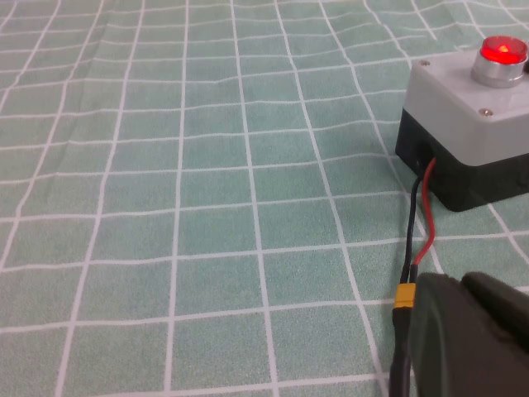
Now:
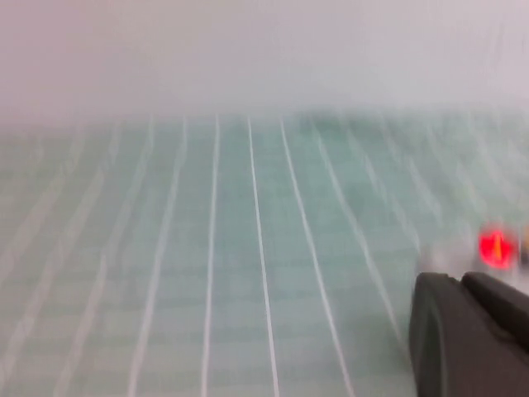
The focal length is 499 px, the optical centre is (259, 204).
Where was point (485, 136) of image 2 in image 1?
out of view
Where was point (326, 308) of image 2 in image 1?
[307, 122]
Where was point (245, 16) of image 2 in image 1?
out of view
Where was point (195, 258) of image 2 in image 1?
[164, 72]
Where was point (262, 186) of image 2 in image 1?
out of view
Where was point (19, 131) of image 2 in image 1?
out of view
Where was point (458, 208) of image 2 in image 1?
[457, 15]
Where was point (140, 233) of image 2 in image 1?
[101, 45]
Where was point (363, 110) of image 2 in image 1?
out of view
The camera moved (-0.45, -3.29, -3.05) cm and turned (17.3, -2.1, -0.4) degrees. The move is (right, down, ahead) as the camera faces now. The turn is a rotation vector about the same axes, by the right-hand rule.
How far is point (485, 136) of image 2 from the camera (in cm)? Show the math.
Same point in image 1: out of view, so can't triangulate
Depth: about 72.7 cm
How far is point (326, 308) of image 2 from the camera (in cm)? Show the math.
Same point in image 1: (307, 122)
Lens distortion: small
Without the rotation = (307, 122) rotated by (-17.3, 2.1, 0.4) degrees = (326, 274)
Parallax in y = 274 - 308 = -34 px
Pixels from centre = 274 - 204 = 70 px
Depth = (focal length * move down - pixels from centre * move ahead) / parallax = (499 * (-3.29) - 70 * (-3.05)) / (-34) = (-1641.71 - (-213.5)) / (-34) = -1428.21 / (-34) = 42.0 cm
